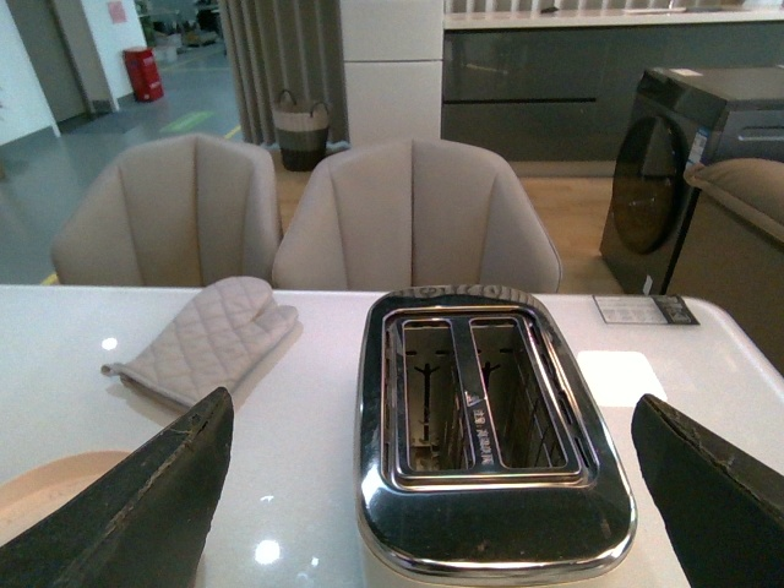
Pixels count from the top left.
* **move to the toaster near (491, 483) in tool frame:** Right 4.5 cm, down 14.4 cm and forward 9.9 cm
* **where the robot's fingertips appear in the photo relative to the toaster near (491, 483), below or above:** Above
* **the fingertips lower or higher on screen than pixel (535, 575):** Higher
